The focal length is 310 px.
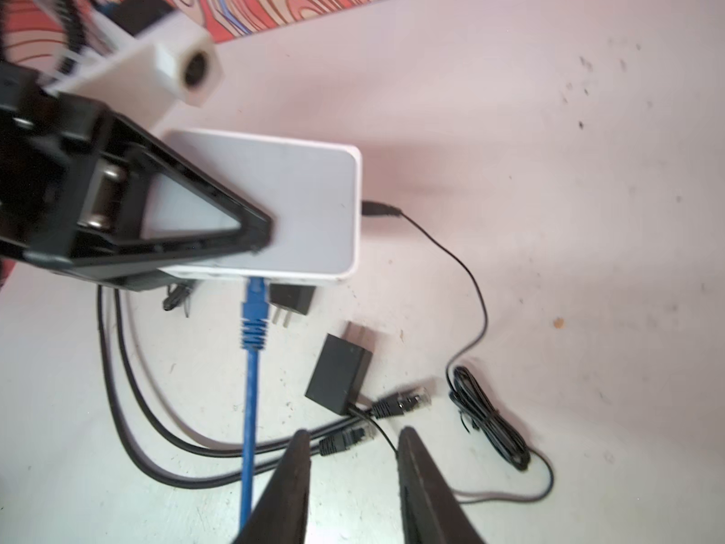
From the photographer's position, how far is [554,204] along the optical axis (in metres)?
0.248

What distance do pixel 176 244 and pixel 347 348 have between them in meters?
0.141

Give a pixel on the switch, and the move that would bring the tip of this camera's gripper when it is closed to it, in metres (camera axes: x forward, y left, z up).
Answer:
(308,202), offset (0.060, 0.023, 0.083)

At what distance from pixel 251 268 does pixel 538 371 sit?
19.8 centimetres

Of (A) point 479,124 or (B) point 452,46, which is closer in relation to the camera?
(A) point 479,124

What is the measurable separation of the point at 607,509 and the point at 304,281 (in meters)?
0.210

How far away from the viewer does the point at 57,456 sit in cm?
32.3

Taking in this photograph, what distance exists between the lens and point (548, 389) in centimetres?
20.8

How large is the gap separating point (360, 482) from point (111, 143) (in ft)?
0.797

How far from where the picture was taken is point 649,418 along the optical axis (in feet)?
0.615

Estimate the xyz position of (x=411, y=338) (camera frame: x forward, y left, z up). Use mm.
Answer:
(247, -38, -50)

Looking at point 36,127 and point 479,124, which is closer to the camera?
point 36,127

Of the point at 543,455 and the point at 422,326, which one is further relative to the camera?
the point at 422,326

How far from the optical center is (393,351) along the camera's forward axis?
24.8 cm

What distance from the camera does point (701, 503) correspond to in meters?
0.170

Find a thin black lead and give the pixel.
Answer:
(379, 209)

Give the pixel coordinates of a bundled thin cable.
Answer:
(487, 420)

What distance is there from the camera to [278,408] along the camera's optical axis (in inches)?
10.31

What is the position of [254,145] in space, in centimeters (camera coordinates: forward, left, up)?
(15.4, 5.6, 6.1)

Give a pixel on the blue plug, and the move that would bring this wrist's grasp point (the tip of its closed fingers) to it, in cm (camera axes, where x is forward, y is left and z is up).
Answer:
(253,311), offset (5.5, 4.9, 3.2)

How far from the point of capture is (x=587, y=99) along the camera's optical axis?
10.65 inches
